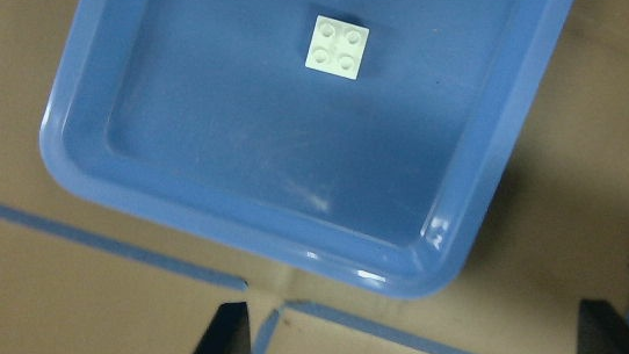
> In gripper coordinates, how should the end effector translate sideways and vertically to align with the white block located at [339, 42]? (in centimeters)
3.6 cm left / 8.4 cm up
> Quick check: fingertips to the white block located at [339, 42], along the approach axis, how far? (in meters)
roughly 0.210 m
